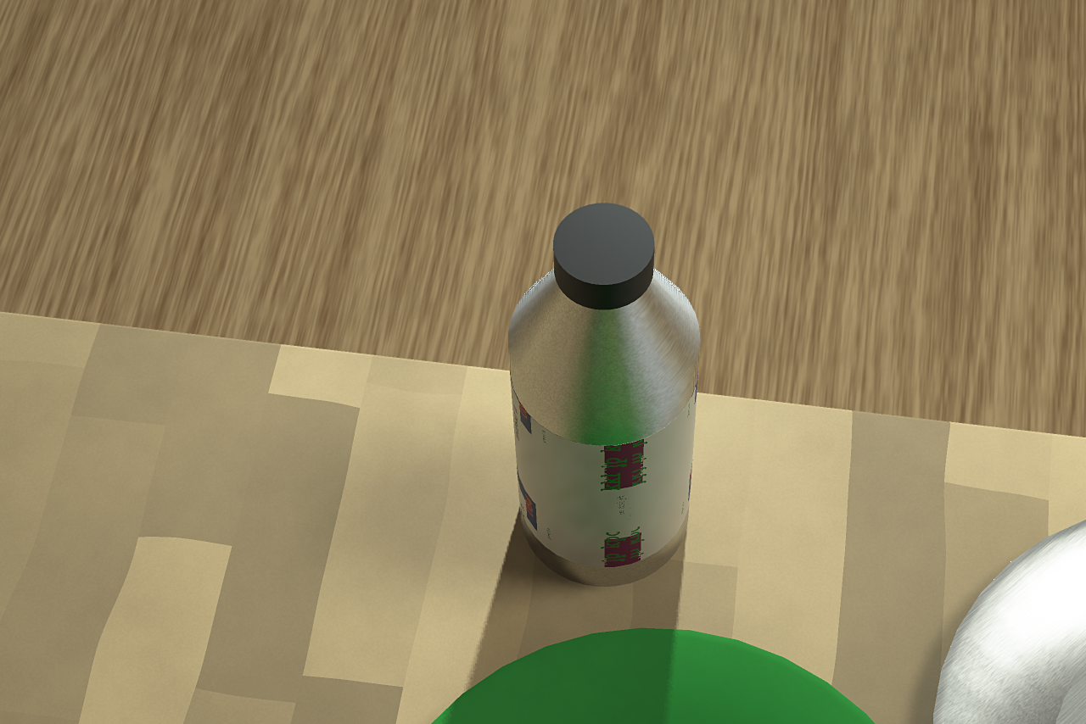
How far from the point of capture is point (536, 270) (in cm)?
185.9

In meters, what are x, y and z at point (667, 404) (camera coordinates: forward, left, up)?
(0.652, -0.039, -0.013)

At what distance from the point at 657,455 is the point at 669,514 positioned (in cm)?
4.8

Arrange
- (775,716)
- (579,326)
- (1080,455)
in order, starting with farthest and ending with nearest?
(1080,455)
(775,716)
(579,326)

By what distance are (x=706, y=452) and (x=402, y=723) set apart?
0.151 m

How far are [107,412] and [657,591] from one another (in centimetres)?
21.8

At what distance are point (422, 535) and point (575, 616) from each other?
64mm

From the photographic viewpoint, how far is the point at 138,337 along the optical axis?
0.804m

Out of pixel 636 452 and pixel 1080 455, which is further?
pixel 1080 455

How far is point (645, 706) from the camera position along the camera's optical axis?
704 mm

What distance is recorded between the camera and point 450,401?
78.5 cm

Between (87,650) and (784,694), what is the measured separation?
24.2cm

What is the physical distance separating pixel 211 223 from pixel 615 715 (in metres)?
1.261

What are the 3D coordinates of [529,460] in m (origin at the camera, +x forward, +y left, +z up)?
(0.692, 0.004, -0.033)

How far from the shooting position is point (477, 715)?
695 millimetres

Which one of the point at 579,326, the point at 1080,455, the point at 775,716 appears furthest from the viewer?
the point at 1080,455

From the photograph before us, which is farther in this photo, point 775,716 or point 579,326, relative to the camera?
point 775,716

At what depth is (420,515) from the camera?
75.9 cm

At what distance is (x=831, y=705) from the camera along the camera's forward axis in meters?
0.692

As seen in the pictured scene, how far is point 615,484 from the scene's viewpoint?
680 millimetres

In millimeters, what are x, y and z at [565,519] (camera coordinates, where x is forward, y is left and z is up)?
(706, -8, -53)

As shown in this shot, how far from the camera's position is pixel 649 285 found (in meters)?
0.627
